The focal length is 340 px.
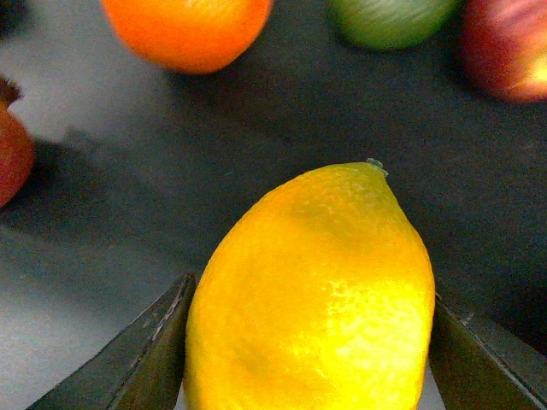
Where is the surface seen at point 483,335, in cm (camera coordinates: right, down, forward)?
(4.4, 2.6, 7.0)

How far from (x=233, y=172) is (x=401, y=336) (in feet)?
0.47

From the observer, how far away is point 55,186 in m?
0.19

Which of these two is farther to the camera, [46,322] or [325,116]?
[325,116]

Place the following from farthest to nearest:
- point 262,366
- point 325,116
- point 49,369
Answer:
point 325,116, point 49,369, point 262,366

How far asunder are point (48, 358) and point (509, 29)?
10.67 inches

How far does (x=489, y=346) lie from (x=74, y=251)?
0.19m

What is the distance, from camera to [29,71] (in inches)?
8.33

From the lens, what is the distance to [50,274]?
178mm

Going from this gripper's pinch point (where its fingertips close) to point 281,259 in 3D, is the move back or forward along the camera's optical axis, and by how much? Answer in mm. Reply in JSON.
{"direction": "back", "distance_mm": 27}

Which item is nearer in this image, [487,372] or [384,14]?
[487,372]

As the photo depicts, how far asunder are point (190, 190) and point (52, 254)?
8.1 cm

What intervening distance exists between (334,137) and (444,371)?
0.15 m

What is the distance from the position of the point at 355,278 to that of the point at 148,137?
0.17 metres

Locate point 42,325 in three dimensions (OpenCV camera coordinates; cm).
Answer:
(-11.8, 5.9, 17.1)

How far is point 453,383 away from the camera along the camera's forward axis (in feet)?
0.26

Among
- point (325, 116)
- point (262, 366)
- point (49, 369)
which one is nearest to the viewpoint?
point (262, 366)

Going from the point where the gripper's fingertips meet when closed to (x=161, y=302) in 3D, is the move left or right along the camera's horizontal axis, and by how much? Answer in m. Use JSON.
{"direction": "left", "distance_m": 0.034}

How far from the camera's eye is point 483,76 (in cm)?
18.0

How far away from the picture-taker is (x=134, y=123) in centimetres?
20.3

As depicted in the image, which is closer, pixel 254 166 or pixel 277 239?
pixel 277 239

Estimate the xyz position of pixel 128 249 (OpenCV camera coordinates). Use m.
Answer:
(-0.077, 0.021, 0.181)

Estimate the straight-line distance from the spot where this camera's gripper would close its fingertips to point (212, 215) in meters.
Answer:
0.10

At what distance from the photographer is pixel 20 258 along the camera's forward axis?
7.12 inches

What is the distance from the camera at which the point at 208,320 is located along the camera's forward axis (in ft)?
0.25

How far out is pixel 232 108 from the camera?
205mm

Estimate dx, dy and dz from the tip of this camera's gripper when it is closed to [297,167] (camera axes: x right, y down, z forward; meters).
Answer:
(0.006, -0.047, 0.097)
